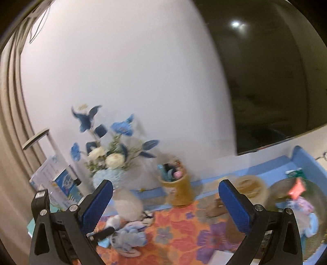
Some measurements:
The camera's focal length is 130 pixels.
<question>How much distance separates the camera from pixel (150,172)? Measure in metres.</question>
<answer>0.507 metres</answer>
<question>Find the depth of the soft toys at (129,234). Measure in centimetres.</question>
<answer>30.1 centimetres</answer>
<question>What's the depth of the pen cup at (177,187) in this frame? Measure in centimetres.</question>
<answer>36.4 centimetres</answer>
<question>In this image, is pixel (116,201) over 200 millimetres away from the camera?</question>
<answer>yes</answer>
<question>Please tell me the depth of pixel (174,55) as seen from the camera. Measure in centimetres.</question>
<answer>30.4 centimetres</answer>
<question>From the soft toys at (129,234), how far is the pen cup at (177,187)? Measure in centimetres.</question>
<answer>21.5 centimetres</answer>
